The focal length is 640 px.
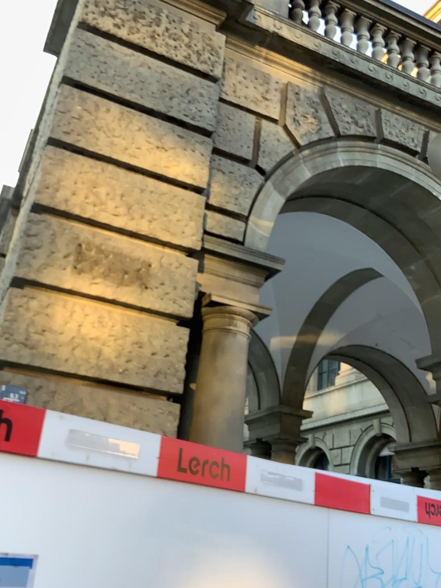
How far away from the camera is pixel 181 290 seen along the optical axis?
431 cm

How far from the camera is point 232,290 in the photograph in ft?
15.6

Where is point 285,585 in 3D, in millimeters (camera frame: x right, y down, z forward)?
(279, 1243, 2767)

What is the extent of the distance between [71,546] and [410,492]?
2.19 meters

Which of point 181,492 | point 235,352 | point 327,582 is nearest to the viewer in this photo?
point 181,492

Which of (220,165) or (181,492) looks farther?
(220,165)

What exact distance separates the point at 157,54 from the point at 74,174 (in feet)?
4.24

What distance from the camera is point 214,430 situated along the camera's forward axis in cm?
435

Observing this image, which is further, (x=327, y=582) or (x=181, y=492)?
(x=327, y=582)

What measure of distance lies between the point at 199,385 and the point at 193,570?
2026 millimetres

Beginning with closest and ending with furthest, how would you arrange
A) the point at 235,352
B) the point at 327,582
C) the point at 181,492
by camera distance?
the point at 181,492
the point at 327,582
the point at 235,352

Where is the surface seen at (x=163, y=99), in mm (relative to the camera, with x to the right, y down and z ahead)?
(-426, -1451, 4729)

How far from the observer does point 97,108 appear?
14.6ft

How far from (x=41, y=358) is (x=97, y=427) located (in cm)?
165

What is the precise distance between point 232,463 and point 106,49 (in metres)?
3.27

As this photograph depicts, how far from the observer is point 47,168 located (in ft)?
13.7

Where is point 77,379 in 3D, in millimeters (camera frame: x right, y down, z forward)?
(-840, 500, 3774)

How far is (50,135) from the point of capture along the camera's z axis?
4.28 metres

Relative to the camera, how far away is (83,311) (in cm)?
397

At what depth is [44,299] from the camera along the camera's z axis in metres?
3.90

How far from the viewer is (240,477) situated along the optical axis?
106 inches

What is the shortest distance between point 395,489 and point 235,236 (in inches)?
87.5
